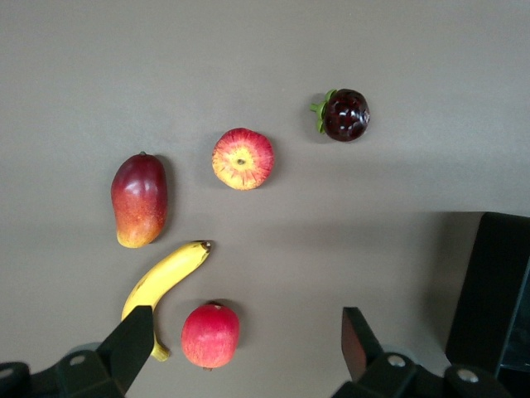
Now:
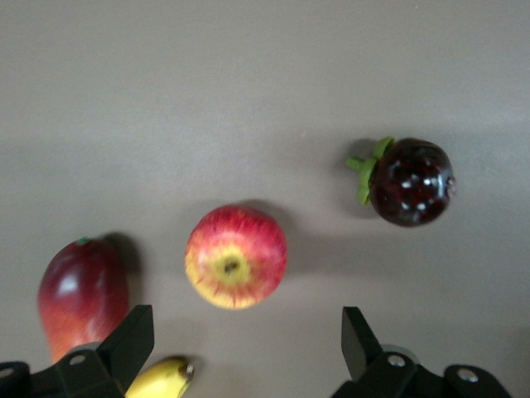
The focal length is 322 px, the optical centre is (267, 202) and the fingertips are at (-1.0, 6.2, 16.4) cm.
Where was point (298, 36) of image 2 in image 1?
[280, 28]
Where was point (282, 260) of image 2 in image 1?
[271, 158]
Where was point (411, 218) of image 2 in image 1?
[346, 135]
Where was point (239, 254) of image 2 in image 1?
[247, 152]
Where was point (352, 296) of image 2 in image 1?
[314, 187]
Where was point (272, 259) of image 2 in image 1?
[266, 155]
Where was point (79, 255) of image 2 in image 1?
[138, 162]
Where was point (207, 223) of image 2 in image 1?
[227, 135]
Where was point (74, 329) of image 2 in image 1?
[135, 214]
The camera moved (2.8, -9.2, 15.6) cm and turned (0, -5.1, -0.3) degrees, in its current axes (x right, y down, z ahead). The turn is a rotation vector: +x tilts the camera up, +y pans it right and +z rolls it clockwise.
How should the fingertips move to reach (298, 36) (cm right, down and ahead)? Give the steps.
Same point in image 1: (280, 28)
Lens distortion: small, but the point shifts too little to triangulate reliably
Depth ≈ 24.8 cm
Right of the camera = (x - centre x) × depth / focal length = (298 - 267) × 24.8 / 322 = 2.4 cm
Down from the camera = (y - centre y) × depth / focal length = (36 - 202) × 24.8 / 322 = -12.8 cm
Offset = (right, down, depth) - fingertips = (2.4, -12.8, 24.8) - (-1.0, 6.2, 16.4) = (3.4, -19.0, 8.4) cm
Is that point where the fingertips would close? no
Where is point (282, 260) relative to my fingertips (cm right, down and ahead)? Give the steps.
Same point in image 1: (271, 158)
Lens distortion: small
Corrected for the turn = (271, 158) rotated by (0, 5.1, 0.3) degrees = (300, 158)
Disparity in y = 158 - 260 = -102 px
Pixels from centre = 158 - 202 = -44 px
Depth = (focal length × move down - pixels from centre × move ahead) / disparity = (322 × (-9.2) - (-44) × 15.6) / (-102) = (-2962.4 - (-686.4)) / (-102) = -2276 / (-102) = 22.3 cm
Right of the camera = (x - centre x) × depth / focal length = (282 - 267) × 22.3 / 322 = 1.0 cm
Down from the camera = (y - centre y) × depth / focal length = (260 - 202) × 22.3 / 322 = 4.0 cm
Offset = (right, down, depth) - fingertips = (1.0, 4.0, 22.3) - (-1.0, 6.2, 16.4) = (2.0, -2.2, 5.9) cm
Is that point where the fingertips would close? no
